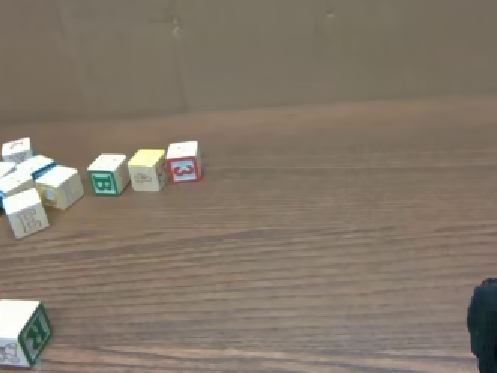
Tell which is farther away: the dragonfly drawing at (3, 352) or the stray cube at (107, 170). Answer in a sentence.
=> Of the dragonfly drawing at (3, 352) and the stray cube at (107, 170), the one with the larger depth is the stray cube.
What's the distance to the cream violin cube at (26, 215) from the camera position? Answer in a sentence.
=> Along the camera's viewing axis, the cream violin cube at (26, 215) is 436 mm out.
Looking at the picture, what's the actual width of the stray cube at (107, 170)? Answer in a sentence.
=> The width of the stray cube at (107, 170) is 38 mm.
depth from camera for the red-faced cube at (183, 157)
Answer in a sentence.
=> The red-faced cube at (183, 157) has a depth from the camera of 480 mm.
